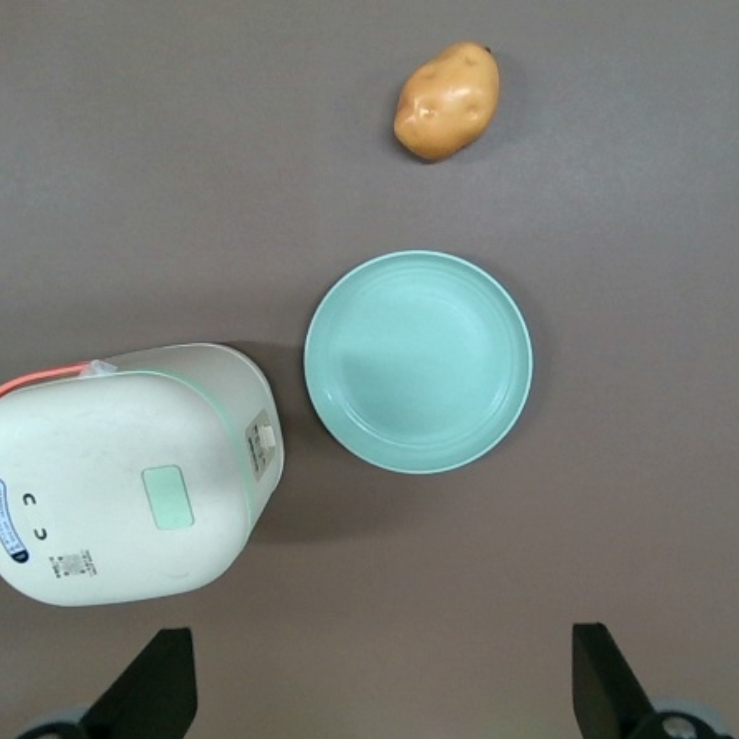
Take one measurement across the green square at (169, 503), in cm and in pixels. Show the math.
Actual span ≈ 4.4 cm
Opposite edges: (159, 467), (177, 529)
Apparent span = √((177 - 159)² + (529 - 467)²) = 65 px
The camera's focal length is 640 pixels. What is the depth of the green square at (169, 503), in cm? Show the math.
Depth = focal length × actual span / apparent span = 640 × 4.4 / 65 = 43.3 cm
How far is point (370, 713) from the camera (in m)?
0.683
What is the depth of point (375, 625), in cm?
65.4
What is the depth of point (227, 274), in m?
0.565
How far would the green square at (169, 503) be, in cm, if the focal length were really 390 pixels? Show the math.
Depth = focal length × actual span / apparent span = 390 × 4.4 / 65 = 26.4 cm
